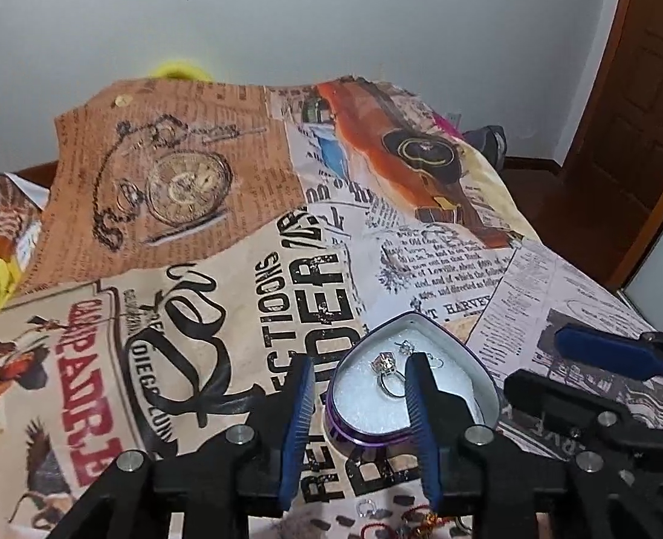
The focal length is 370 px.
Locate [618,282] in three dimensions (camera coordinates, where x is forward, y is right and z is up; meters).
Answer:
(1.035, 1.017, -0.047)

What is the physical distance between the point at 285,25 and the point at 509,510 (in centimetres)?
142.7

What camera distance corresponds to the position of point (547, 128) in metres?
1.765

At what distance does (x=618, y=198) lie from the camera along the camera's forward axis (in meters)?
1.495

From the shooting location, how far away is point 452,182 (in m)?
0.629

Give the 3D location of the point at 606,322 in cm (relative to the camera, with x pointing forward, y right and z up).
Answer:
(27.0, 25.0, -4.9)

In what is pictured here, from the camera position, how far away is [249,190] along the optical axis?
0.480 m

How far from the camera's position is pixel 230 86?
0.699 meters

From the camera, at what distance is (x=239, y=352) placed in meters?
0.236

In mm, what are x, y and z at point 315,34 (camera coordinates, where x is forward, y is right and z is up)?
(1176, -76, 863)

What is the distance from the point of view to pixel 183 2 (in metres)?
0.950

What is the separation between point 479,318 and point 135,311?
30.1 cm

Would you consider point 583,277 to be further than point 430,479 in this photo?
Yes

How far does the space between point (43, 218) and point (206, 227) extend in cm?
28.9

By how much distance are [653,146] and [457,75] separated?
1.048 metres

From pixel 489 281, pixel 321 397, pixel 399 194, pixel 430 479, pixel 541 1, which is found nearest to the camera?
pixel 430 479

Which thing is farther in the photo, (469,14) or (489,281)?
(469,14)

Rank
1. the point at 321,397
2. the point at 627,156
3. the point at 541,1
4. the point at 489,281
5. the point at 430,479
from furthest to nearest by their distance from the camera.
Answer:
the point at 627,156 > the point at 541,1 > the point at 489,281 > the point at 321,397 > the point at 430,479

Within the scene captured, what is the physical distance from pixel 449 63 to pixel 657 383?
1.546m

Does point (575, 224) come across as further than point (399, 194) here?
Yes

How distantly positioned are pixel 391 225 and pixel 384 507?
0.338 meters

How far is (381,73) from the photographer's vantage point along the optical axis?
1.356 metres

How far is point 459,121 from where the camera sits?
161.5 cm
